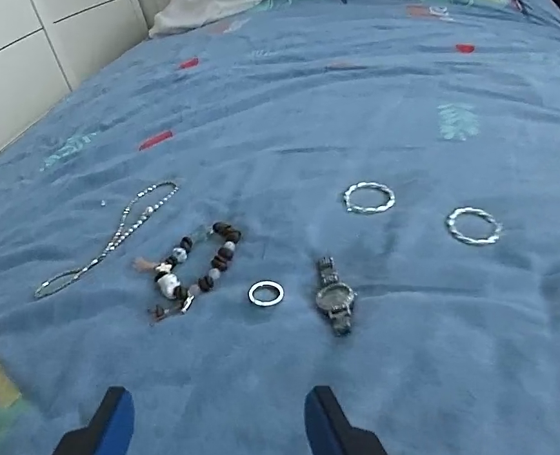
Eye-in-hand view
Give me the range from the camera to point 36,442. Give it in inches.
approx. 7.3 inches

What depth would a depth sensor at the camera report for point 68,90? Give it in inches.
approx. 51.7 inches

Find the distance between point 387,261 and the camera. Give it in inches.
approx. 10.0 inches

Please identify which of point 328,405 and point 141,304 is nearest the camera.
point 328,405

